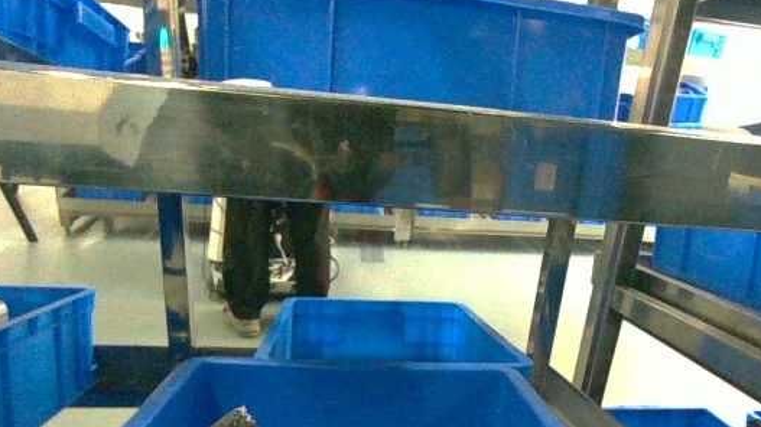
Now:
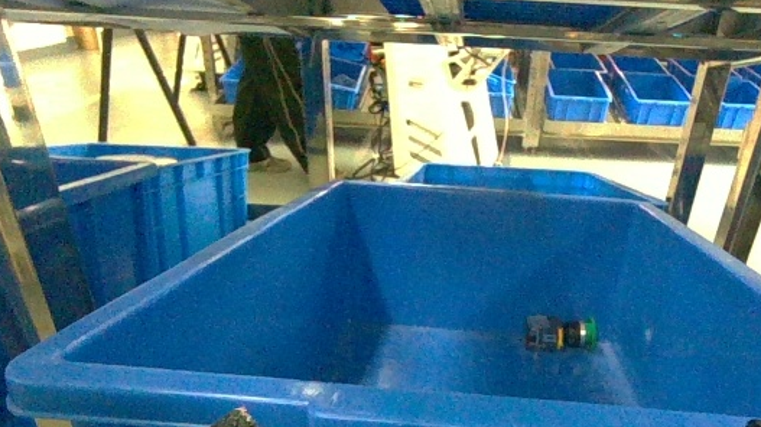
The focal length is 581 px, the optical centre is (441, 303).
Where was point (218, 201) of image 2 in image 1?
[56, 355]
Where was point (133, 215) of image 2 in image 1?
out of view
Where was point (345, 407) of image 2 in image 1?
out of view
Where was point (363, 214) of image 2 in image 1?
[223, 393]
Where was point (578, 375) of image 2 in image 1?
out of view
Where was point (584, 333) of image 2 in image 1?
out of view
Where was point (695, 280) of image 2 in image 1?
out of view
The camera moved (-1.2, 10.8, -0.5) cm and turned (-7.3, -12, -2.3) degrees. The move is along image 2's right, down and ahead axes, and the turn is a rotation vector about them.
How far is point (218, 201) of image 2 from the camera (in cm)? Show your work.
In image 1: (56, 355)
Lens distortion: small
Corrected for the turn = (56, 355) rotated by (7.3, 12, 2.3) degrees = (212, 267)
Disparity in y = 267 - 201 = 66 px
Pixels from centre = 267 - 303 = -36 px
Depth = (focal length * move down - pixels from centre * move ahead) / disparity = (581 * 10.8 - (-36) * (-0.5)) / 66 = (6274.8 - 18) / 66 = 6256.8 / 66 = 94.8 cm
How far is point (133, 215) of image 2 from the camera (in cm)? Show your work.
In image 1: out of view, so can't triangulate
Depth by eye ~ 66.0 cm
